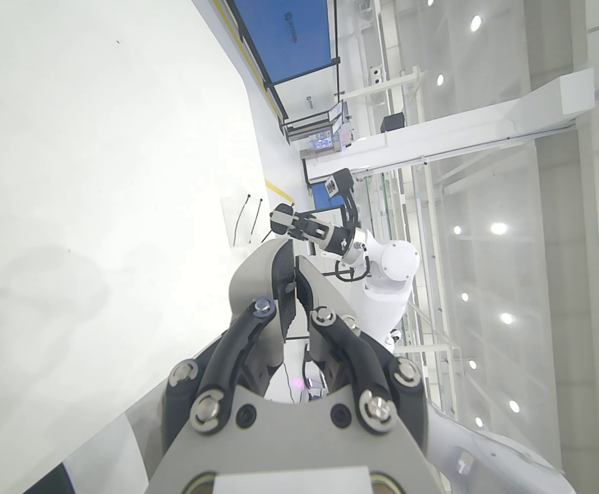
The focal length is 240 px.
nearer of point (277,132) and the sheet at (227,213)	the sheet at (227,213)
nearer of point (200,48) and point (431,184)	point (200,48)
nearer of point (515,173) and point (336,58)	point (336,58)
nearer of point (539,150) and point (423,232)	point (539,150)
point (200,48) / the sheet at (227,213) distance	30 centimetres
